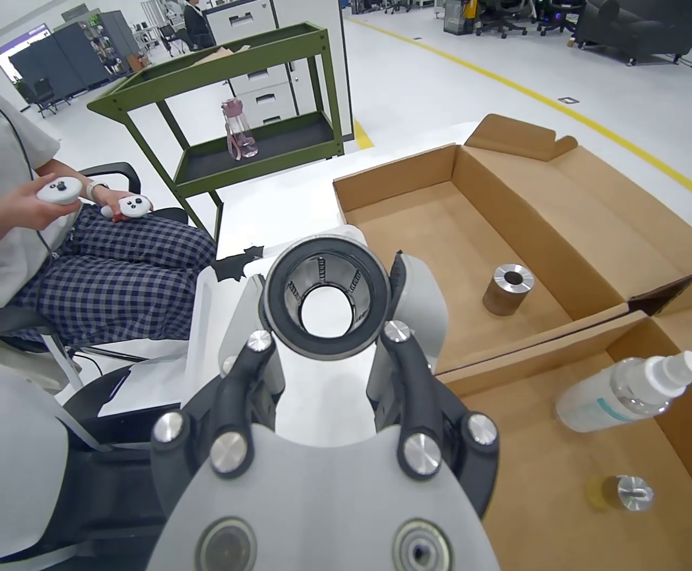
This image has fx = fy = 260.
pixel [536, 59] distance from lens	232 cm
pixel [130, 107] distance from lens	72 cm
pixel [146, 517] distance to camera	48 cm
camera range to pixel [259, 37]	90 cm
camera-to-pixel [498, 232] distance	36 cm
